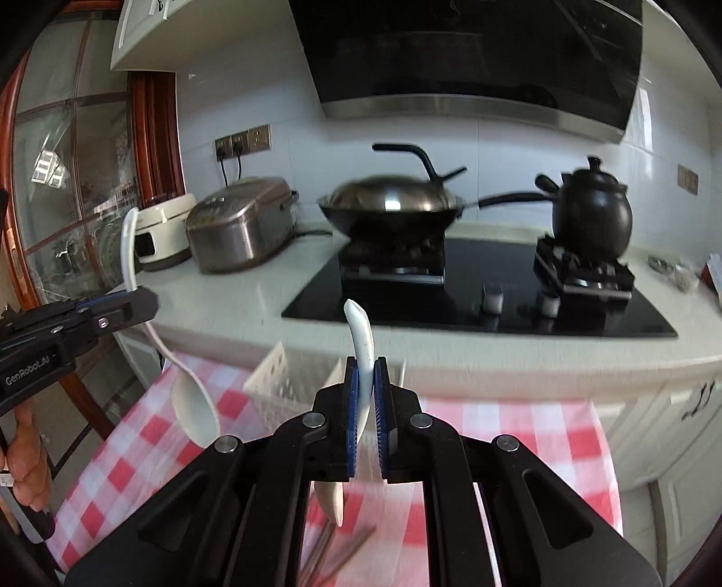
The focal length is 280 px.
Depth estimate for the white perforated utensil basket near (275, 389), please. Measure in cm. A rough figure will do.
30 centimetres
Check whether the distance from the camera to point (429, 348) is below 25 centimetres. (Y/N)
N
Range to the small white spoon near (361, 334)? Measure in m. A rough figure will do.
0.12 metres
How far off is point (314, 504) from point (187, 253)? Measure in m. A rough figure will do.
0.89 metres
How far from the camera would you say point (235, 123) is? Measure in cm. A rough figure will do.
81 centimetres
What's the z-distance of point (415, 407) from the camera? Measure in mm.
91 millimetres
